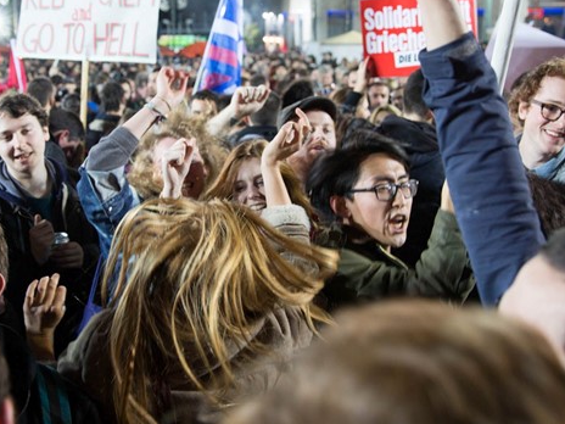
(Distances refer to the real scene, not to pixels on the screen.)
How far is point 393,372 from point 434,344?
0.21ft

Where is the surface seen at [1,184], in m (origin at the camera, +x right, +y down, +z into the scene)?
(-1.61, -0.16, 4.21)

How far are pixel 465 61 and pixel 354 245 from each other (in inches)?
59.2

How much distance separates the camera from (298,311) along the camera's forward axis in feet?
8.07

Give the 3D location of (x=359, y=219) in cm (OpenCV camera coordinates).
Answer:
(33, 3, 326)

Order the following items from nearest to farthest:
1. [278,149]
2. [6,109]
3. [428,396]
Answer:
[428,396]
[278,149]
[6,109]

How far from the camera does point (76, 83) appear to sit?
1518 centimetres

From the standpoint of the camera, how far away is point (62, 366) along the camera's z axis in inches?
91.2

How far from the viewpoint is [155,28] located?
6.03 metres

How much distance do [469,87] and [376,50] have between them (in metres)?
6.81

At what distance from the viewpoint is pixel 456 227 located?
240 centimetres

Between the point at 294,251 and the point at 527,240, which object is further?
the point at 294,251

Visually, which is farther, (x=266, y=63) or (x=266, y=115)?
(x=266, y=63)

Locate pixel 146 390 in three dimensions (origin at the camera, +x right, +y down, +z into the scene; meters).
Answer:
(-0.39, 0.51, 2.19)

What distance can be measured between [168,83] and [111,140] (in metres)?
0.73

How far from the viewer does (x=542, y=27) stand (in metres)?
41.9

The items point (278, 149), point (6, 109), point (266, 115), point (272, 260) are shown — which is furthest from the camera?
point (266, 115)

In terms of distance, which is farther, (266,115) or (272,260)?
(266,115)

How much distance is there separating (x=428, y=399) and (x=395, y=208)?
241 centimetres

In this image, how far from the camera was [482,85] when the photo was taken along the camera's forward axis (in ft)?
6.22

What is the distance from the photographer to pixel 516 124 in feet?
14.5

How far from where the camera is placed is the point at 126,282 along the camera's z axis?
7.82 feet

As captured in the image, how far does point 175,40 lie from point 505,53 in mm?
38455
